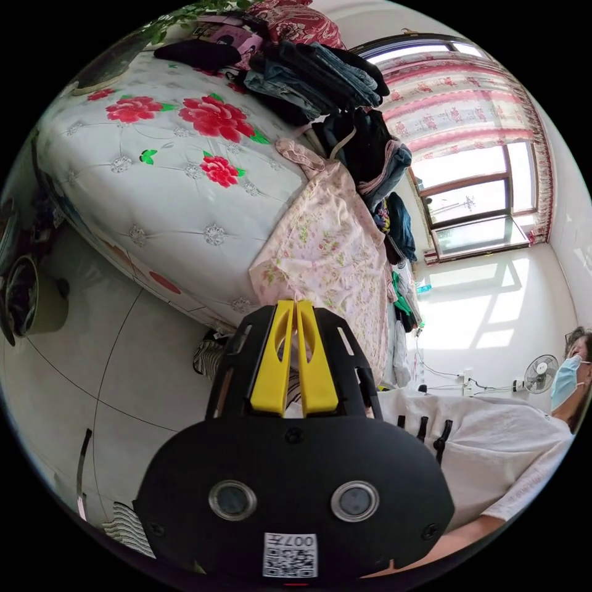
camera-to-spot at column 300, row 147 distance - 37.8 cm.
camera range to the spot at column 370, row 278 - 60.5 cm.
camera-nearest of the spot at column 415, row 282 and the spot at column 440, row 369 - The spot at column 440, row 369.
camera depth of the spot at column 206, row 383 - 83.6 cm.
